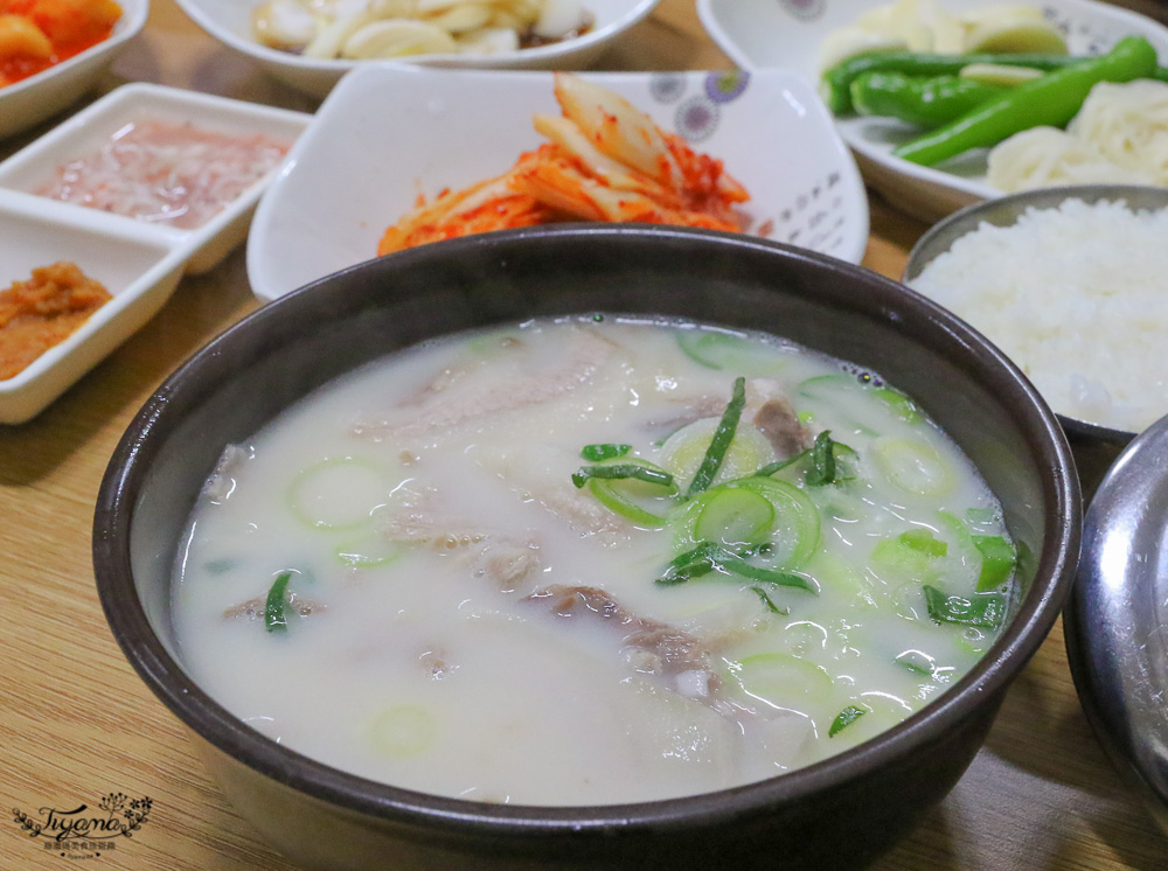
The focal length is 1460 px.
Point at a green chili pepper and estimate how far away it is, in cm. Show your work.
Pixel: (1033, 104)
Edge pixels: (902, 158), (1154, 50)
Span in the image = sqrt((1154 - 902)**2 + (158 - 50)**2) = 274 px
Actual span ~ 8.8 cm
Depth = focal length * actual span / span in the image = 1460 * 8.8 / 274 = 46.9 cm
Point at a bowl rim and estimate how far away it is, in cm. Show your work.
Pixel: (633, 813)
Edge pixels: (108, 617), (1075, 561)
Span in the image = sqrt((1075 - 108)**2 + (617 - 561)**2) = 969 px
Actual span ~ 14.8 cm
Depth = focal length * actual span / span in the image = 1460 * 14.8 / 969 = 22.3 cm
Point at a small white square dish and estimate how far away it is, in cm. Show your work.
Pixel: (491, 136)
Edge pixels: (280, 173), (836, 140)
Span in the image = sqrt((836 - 280)**2 + (173 - 140)**2) = 557 px
Actual span ~ 16.8 cm
Depth = focal length * actual span / span in the image = 1460 * 16.8 / 557 = 44.0 cm
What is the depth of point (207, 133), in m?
0.48
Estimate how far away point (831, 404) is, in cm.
31.4
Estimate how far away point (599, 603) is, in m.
0.27
